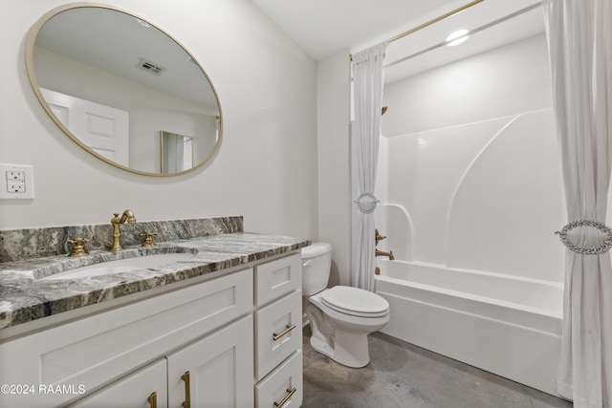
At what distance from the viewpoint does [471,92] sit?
2254mm

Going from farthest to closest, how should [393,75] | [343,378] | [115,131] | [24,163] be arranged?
[393,75]
[343,378]
[115,131]
[24,163]

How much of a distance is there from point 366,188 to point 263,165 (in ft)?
2.87

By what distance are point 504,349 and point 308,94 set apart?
7.67 ft

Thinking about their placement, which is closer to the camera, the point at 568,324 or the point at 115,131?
the point at 115,131

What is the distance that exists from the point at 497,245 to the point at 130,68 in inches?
112

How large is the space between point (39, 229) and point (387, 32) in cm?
239

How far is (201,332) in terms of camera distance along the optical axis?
0.69m

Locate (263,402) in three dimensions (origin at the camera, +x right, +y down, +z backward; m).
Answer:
(-0.16, 0.76, -0.90)

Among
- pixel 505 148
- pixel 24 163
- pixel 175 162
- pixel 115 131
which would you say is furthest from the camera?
pixel 505 148

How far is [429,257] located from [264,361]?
2.08m

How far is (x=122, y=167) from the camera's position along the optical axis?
1002 millimetres

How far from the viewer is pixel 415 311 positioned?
1.75m

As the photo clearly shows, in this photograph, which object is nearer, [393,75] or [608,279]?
[608,279]

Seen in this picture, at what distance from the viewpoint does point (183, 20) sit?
1.21m

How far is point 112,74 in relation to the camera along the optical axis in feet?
3.25

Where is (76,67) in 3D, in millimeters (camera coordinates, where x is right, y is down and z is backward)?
(-879, -525, -903)

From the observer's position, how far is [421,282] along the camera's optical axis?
7.86 feet

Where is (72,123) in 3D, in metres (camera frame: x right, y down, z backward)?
(-0.88, -0.30, -0.88)

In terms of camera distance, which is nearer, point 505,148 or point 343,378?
point 343,378

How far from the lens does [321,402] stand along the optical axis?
1.29 metres

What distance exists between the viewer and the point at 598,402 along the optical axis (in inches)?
45.2

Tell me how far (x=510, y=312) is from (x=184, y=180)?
203cm
